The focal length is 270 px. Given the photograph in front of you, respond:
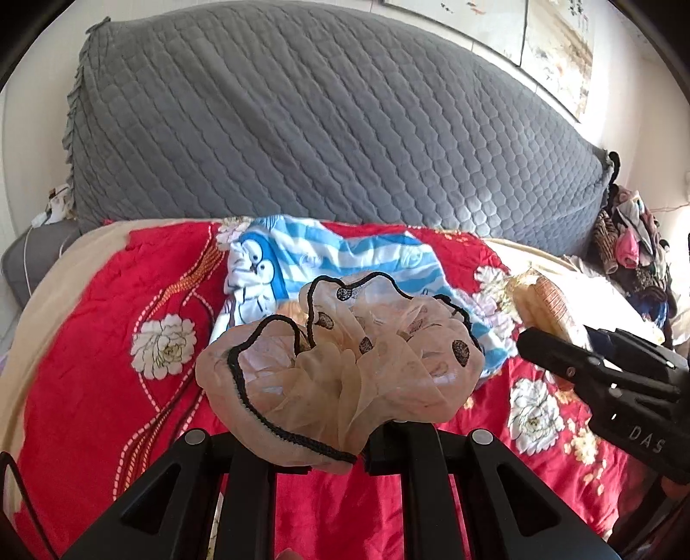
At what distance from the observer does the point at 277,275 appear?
375 mm

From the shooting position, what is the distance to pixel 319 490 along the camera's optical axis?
0.190 meters

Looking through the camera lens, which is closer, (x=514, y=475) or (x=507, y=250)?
(x=514, y=475)

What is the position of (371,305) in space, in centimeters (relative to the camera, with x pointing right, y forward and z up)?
(1.2, 10.5, -0.4)

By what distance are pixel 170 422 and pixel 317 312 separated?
22.7 cm

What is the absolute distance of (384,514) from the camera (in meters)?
0.170

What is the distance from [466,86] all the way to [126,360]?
0.900 m

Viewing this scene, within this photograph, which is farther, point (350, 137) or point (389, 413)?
point (350, 137)

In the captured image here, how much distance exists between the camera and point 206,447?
0.207 ft

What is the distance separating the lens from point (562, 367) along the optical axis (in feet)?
0.311

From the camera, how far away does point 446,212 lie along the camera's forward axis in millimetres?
678

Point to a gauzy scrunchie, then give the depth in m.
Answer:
(340,366), 0.078 m

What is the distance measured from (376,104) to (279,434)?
25.41 inches

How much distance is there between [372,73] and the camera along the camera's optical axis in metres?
0.446

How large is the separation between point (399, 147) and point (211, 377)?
2.116 feet

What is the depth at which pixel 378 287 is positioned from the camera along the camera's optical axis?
11.4cm

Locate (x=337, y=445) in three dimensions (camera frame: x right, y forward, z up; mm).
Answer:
(-1, 66, -42)

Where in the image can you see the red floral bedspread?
(108,344)

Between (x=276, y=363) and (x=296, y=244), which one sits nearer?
(x=276, y=363)
